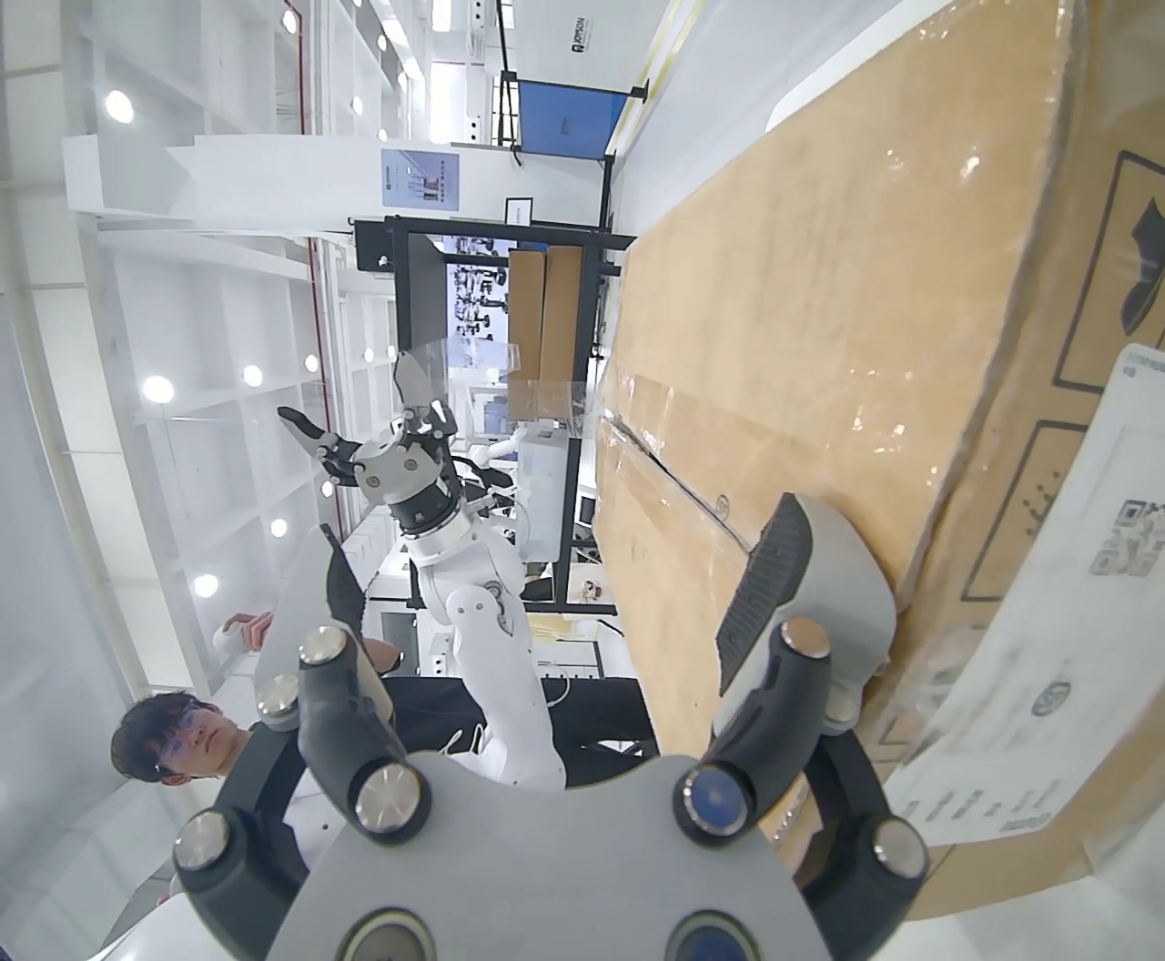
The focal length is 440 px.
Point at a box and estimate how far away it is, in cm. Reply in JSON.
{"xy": [892, 315], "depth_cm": 8.2}
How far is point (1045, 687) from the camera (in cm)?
9.2
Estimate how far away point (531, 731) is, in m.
0.46
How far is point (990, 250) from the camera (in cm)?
6.3
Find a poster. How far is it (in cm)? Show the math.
Position in the image: (414, 178)
Opposite edges: (382, 179), (458, 181)
Size in the image = sqrt((458 - 382)^2 + (181 - 179)^2) = 76 px
True size ≈ 55.4 cm
Depth = focal length * true size / size in the image = 440 * 55.4 / 76 = 320.7 cm
